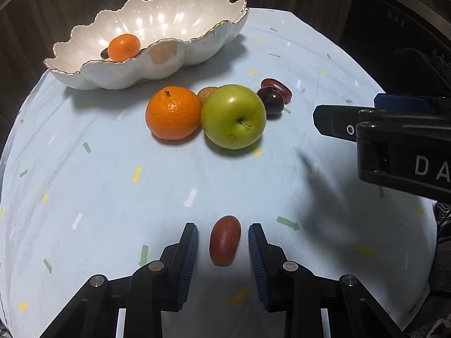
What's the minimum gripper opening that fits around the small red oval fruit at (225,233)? 0.02 metres.
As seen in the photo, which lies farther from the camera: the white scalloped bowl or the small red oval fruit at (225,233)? The white scalloped bowl.
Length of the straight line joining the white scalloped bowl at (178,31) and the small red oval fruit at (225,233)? 0.32 metres.
